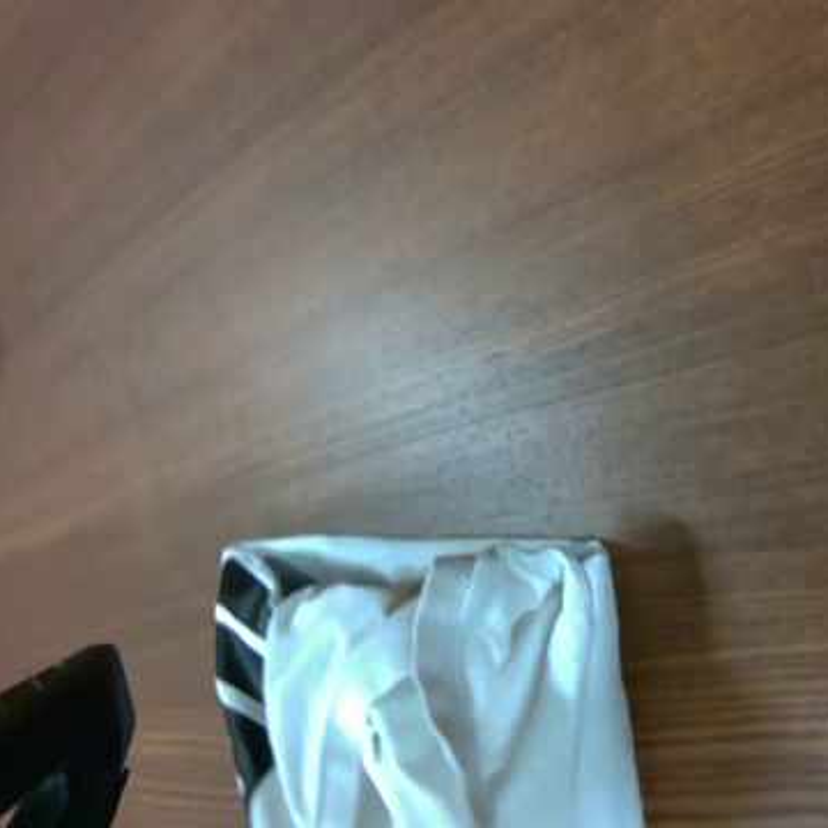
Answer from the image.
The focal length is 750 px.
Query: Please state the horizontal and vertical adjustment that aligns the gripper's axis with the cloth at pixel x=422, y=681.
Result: left by 2.8 cm, down by 11.6 cm
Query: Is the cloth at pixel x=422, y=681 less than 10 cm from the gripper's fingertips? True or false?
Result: false
